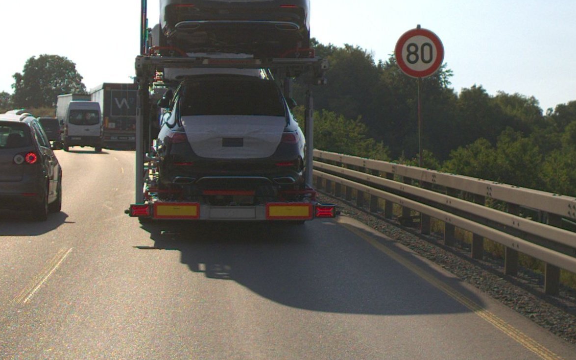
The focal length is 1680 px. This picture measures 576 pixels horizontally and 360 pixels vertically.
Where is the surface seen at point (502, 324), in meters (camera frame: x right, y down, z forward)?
(1.63, 1.09, 12.83)

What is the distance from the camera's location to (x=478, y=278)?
16.7 m

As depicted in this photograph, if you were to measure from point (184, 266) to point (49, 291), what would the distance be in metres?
2.72

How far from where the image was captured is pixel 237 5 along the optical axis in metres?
19.8

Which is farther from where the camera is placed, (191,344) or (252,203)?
(252,203)

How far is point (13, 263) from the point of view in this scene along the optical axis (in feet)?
57.0

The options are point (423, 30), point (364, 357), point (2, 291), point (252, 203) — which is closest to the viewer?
point (364, 357)

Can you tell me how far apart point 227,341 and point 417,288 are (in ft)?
13.8

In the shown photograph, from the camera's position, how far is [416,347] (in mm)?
11515

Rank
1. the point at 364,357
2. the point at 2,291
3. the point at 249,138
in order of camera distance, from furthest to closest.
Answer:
the point at 249,138
the point at 2,291
the point at 364,357

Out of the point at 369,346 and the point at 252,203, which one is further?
the point at 252,203

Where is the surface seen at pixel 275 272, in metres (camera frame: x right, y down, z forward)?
(-0.13, 0.92, 16.94)

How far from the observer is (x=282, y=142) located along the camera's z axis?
20.0m

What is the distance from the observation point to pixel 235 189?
21679 mm

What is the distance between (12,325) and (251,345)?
1916 millimetres

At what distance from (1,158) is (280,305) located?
34.7 ft

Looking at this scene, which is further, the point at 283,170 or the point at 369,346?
the point at 283,170

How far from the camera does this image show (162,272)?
54.7 feet

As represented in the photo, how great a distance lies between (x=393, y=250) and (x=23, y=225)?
20.3 feet

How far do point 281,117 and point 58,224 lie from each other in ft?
15.3

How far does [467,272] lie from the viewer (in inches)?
679

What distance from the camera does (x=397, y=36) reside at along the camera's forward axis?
25.2 meters

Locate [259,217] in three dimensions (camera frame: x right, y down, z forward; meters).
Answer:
(-0.35, 0.45, 20.24)
